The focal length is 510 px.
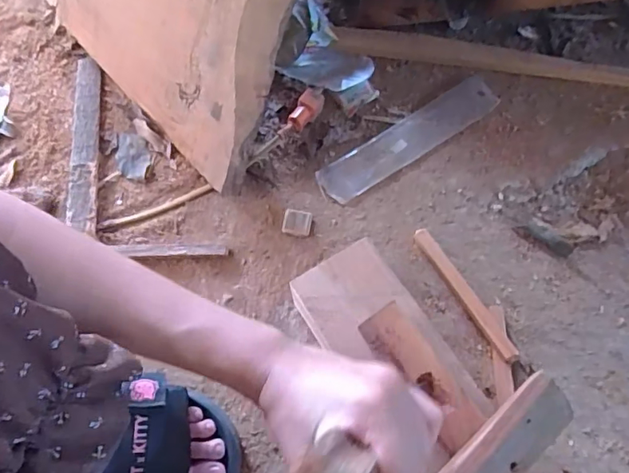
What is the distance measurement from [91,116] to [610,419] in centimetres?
71.4

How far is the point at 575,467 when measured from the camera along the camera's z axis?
50.8 cm

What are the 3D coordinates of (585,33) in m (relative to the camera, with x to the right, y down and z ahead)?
(0.380, -0.285, 0.718)

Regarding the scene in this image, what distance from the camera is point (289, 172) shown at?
25.72 inches

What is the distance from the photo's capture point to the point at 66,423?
0.248m

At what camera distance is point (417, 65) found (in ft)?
2.317

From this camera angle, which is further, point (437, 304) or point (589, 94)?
point (589, 94)

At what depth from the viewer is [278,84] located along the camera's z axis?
0.701m

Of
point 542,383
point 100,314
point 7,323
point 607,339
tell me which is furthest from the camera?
point 607,339

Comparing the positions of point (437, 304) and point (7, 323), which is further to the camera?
point (437, 304)

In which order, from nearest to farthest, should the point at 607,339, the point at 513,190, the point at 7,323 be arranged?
the point at 7,323, the point at 607,339, the point at 513,190

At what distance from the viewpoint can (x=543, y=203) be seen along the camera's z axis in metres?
0.634

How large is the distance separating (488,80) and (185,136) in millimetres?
403

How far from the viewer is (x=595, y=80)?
679mm

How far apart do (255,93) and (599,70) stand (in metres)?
0.476

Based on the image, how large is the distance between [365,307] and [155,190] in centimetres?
31.6

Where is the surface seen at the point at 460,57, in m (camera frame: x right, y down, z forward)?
(0.200, -0.243, 0.700)

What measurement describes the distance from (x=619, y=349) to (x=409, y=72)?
42.8 centimetres

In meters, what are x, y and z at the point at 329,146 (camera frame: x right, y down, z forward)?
(0.019, -0.116, 0.663)

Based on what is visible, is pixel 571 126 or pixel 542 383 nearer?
pixel 542 383

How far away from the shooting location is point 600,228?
2.047ft

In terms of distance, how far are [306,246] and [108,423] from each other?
1.217 ft

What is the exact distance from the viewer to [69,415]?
0.249 metres
